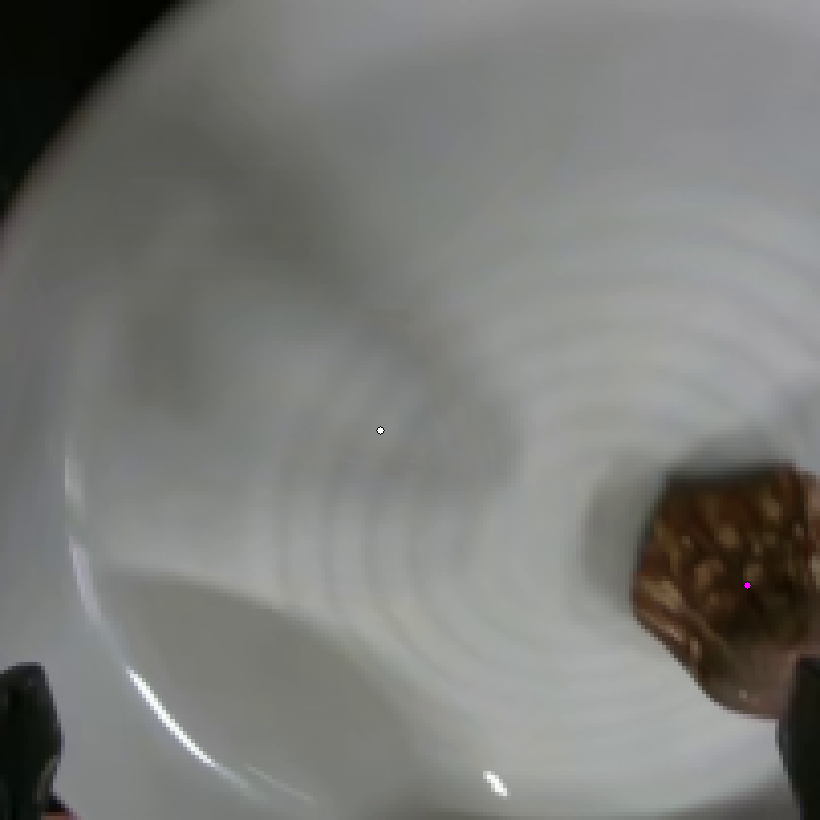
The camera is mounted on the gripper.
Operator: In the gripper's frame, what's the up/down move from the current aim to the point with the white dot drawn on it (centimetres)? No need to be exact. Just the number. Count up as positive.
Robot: +2
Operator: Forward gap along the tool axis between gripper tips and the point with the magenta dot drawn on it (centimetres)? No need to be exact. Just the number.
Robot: 2
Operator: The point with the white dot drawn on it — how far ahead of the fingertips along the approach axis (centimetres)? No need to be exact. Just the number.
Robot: 3
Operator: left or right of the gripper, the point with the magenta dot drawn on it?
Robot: right
